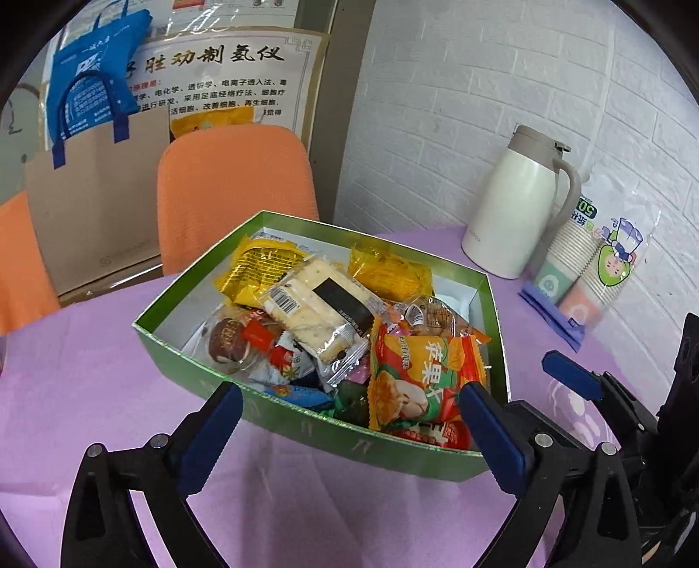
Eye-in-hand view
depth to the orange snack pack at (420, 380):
15.9 cm
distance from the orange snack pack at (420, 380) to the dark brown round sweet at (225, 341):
13.4 cm
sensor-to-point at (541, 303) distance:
36.0 cm
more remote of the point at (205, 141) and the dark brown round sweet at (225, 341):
the point at (205, 141)
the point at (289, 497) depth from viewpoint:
15.0 cm
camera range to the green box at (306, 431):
15.8 cm
